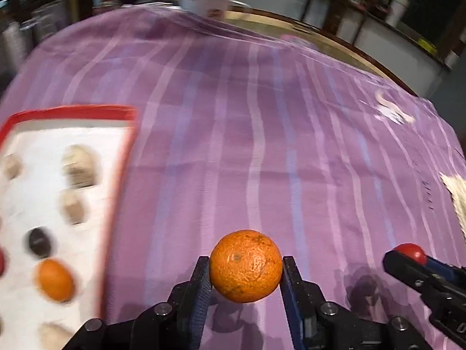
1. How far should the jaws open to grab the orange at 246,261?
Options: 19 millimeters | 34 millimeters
34 millimeters
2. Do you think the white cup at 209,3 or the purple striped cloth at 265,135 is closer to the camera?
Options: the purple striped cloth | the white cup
the purple striped cloth
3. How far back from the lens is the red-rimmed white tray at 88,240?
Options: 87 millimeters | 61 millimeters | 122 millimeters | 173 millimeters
173 millimeters
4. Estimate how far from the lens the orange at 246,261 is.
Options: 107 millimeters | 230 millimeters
107 millimeters
